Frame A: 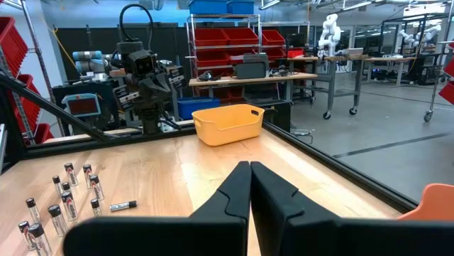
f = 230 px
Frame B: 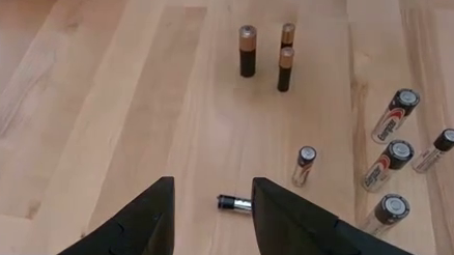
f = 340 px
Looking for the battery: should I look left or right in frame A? Left
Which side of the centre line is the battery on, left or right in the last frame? Right
